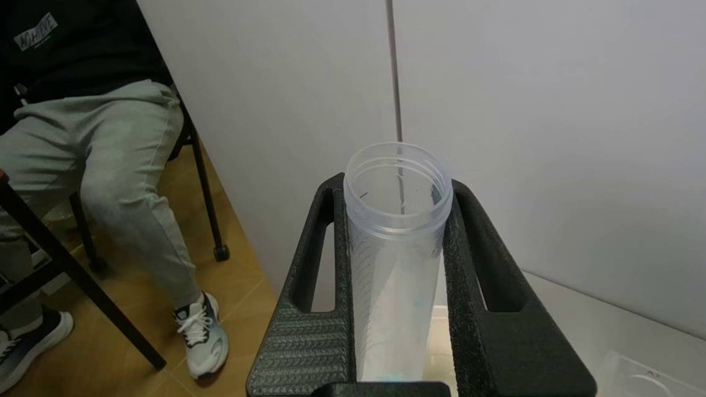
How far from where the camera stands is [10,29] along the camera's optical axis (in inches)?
45.46

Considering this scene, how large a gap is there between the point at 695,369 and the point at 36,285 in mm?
1148

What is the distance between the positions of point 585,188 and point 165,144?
1234 mm

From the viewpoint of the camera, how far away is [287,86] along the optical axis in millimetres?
480

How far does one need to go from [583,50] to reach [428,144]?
161 mm

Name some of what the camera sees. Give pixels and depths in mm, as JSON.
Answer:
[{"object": "emptied test tube", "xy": [395, 253], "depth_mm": 115}]

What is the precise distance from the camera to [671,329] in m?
0.35

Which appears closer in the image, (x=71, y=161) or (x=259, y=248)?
(x=259, y=248)

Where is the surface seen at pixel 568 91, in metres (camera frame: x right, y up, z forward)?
(0.153, 0.076, 0.283)

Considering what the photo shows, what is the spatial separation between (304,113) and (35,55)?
115.3 cm

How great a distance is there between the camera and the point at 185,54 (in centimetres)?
57.4

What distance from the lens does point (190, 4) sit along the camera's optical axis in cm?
49.5

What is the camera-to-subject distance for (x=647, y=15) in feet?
0.75

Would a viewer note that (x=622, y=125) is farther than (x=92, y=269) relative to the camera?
No

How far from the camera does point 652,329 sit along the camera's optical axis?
35.5 centimetres

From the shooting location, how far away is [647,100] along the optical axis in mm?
256

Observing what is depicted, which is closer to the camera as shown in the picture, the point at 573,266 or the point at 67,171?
the point at 573,266

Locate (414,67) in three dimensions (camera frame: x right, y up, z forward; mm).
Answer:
(54, 114, 350)
